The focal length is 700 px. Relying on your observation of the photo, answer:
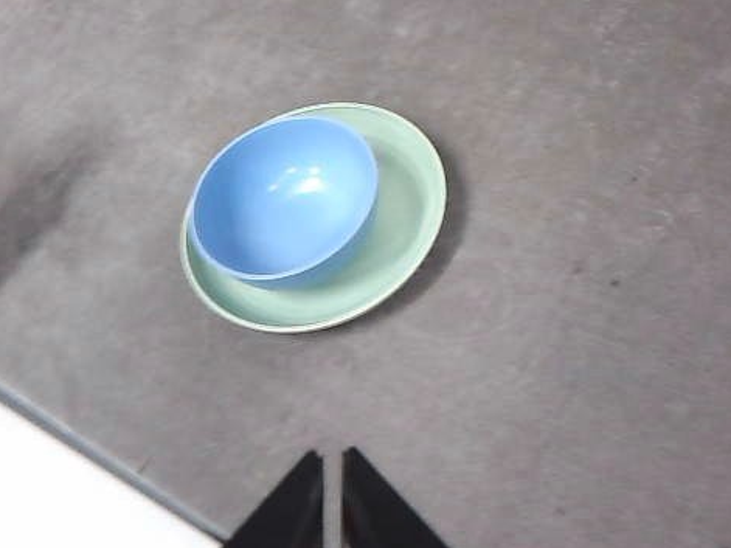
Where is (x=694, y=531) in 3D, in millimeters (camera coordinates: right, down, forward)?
(172, 135, 372)

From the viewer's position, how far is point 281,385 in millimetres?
466

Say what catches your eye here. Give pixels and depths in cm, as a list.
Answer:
- blue bowl [287, 196]: 53.0 cm

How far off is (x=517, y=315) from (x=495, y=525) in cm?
13.2

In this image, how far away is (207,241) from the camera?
1.579ft

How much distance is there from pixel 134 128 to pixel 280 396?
310mm

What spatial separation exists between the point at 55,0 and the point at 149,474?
22.11 inches

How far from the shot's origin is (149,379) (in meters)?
0.492

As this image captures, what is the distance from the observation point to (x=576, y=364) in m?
0.430

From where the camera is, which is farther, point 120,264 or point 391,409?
point 120,264

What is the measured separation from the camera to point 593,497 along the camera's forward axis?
39.1cm

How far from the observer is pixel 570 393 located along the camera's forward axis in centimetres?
42.2

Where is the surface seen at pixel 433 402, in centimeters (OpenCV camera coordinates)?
(4.3, 8.1, 43.6)

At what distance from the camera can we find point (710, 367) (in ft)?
1.357

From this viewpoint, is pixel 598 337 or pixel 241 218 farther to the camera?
pixel 241 218

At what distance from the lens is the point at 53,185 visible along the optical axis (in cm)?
61.6

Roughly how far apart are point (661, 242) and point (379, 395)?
20.4 cm
